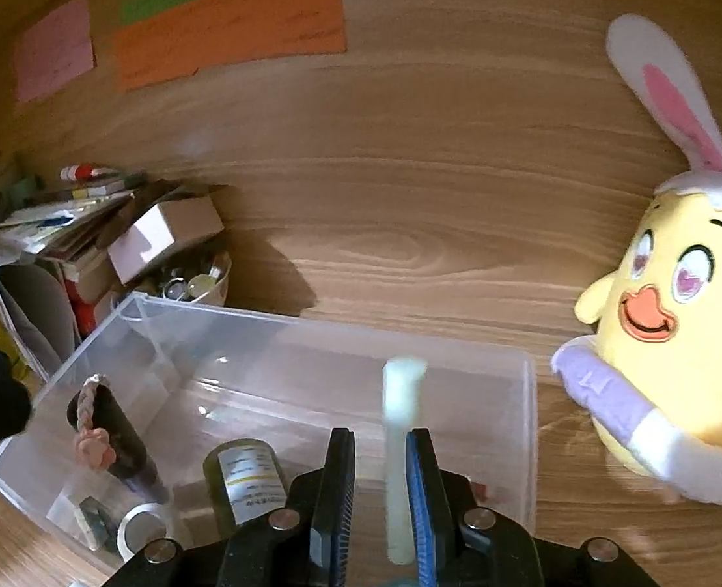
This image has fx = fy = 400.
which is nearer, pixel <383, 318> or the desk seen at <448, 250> desk seen at <448, 250>
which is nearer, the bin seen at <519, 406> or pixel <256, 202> bin seen at <519, 406>
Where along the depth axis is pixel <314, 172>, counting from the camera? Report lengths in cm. 29.3
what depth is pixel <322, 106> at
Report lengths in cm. 26.3
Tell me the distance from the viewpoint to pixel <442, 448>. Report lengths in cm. 22.6
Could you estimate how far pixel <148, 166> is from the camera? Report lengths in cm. 32.0
